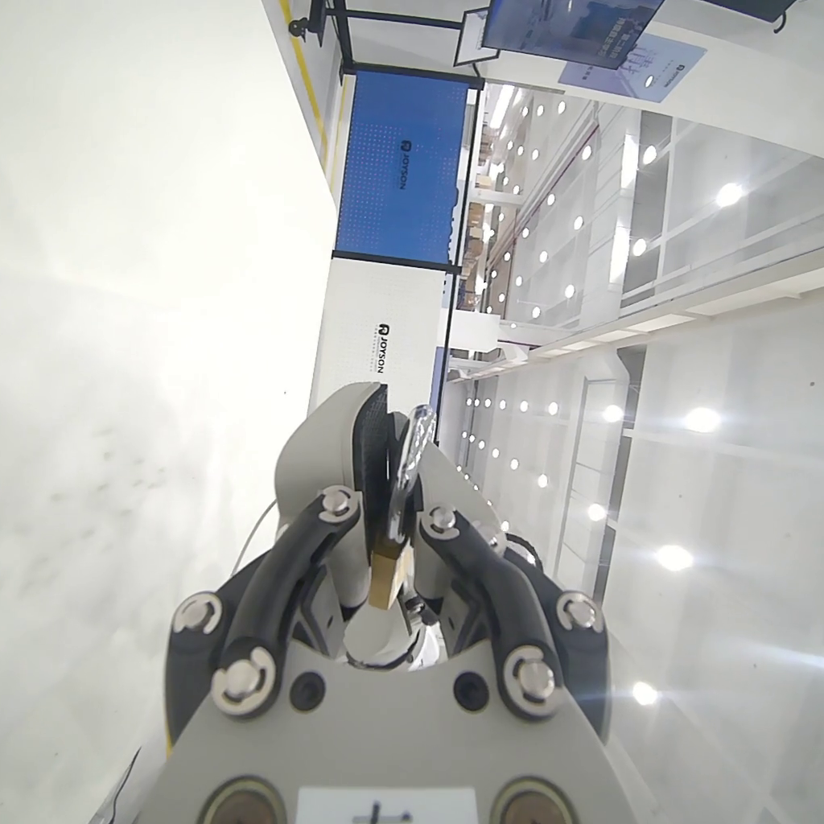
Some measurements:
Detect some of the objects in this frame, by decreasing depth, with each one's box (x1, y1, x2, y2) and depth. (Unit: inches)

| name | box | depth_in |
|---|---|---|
| white barrier panel | [311, 258, 445, 412] | 118.4 |
| blue barrier panel | [336, 71, 469, 263] | 113.8 |
| display screen | [559, 33, 707, 102] | 82.4 |
| display screen | [483, 0, 661, 68] | 70.2 |

